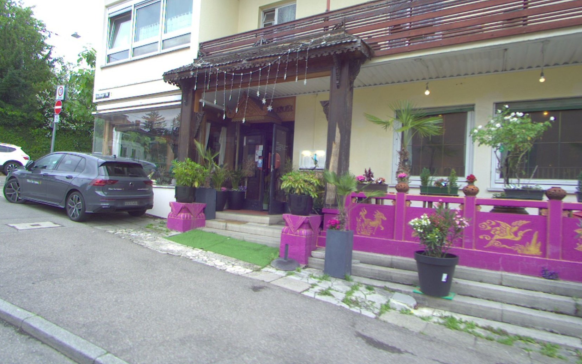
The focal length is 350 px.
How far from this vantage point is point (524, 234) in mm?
5093

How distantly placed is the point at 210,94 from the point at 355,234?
5244 millimetres

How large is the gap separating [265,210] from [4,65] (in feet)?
58.9

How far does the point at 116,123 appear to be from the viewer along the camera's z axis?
1076 cm

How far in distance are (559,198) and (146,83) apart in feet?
31.1

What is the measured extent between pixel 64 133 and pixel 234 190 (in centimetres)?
1723

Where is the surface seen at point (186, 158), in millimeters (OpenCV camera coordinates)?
(-2374, -505, 7776)

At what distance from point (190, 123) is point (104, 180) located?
2.30 meters

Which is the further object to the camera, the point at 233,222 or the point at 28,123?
the point at 28,123

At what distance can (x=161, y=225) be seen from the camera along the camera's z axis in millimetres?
8003

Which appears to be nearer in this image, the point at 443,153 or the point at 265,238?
the point at 265,238

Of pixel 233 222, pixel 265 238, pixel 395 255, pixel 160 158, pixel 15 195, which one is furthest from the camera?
pixel 160 158

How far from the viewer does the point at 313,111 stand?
8.69 metres

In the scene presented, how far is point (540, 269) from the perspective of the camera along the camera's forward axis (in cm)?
491

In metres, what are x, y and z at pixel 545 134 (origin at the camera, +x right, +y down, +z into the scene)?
(3.79, -0.68, 5.37)

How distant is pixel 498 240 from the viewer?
523cm

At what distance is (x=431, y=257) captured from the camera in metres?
4.87

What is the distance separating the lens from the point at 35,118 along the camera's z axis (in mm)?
19423

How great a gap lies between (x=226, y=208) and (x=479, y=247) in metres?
6.28

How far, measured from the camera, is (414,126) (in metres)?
5.96

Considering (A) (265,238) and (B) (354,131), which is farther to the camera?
(B) (354,131)

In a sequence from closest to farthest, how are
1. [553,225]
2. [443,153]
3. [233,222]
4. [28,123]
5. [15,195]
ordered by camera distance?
[553,225]
[233,222]
[15,195]
[443,153]
[28,123]

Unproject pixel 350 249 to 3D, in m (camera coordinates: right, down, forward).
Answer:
(0.94, 1.03, 5.56)
